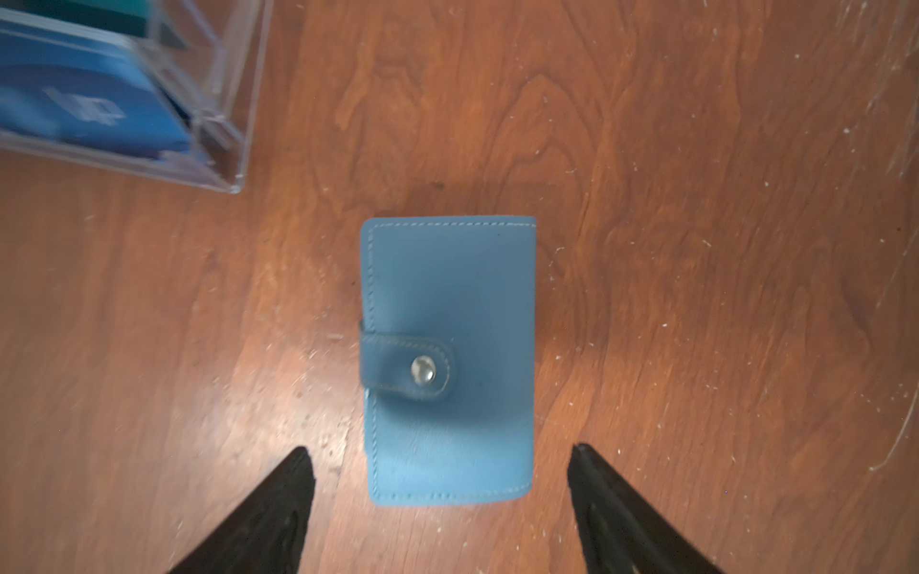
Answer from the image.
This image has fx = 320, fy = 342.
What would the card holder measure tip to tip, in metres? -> That's around 0.103 metres.
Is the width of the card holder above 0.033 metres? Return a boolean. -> true
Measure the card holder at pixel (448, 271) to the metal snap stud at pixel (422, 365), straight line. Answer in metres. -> It comes to 0.033 metres.
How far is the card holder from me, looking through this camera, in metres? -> Somewhere near 0.121 metres.
